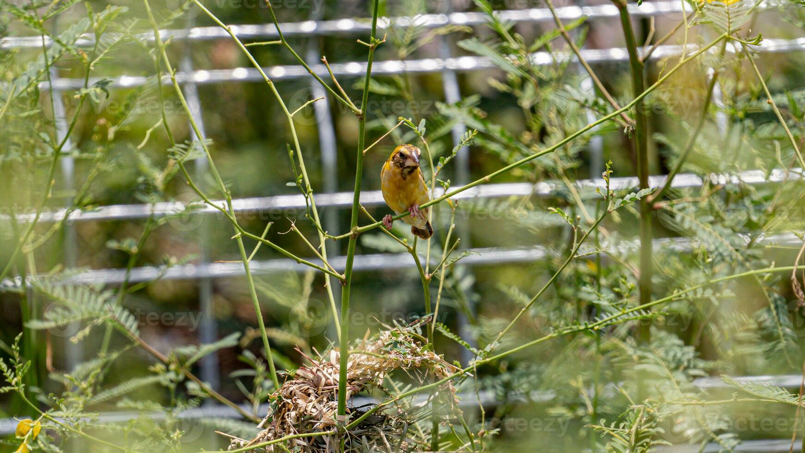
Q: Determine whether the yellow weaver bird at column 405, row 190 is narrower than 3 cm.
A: no
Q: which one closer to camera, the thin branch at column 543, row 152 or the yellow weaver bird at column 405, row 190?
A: thin branch
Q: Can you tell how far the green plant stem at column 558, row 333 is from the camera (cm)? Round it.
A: 99
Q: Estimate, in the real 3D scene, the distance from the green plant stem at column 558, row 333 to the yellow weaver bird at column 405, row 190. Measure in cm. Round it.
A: 36
